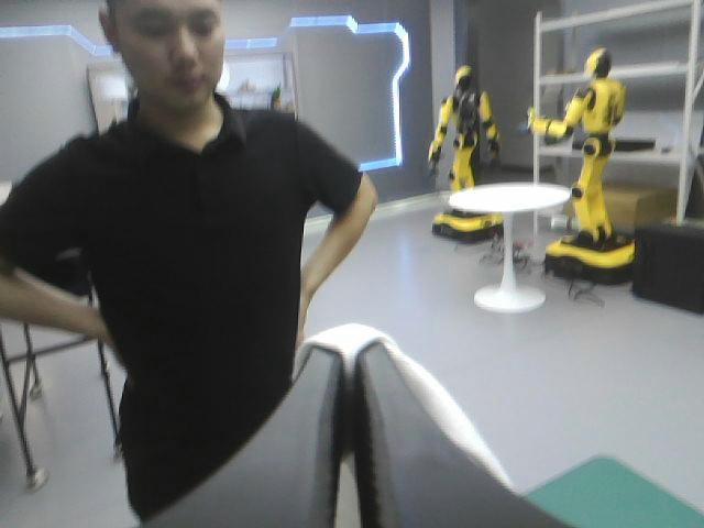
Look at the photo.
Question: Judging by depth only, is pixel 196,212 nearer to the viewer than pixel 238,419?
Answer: Yes

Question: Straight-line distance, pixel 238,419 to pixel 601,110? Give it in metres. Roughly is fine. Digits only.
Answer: 2.65

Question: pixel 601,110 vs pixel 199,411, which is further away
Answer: pixel 601,110

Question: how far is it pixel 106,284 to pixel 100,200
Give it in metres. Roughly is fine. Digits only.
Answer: 0.12

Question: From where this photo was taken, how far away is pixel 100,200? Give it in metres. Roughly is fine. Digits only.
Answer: 0.70

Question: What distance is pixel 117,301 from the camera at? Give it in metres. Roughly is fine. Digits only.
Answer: 0.76

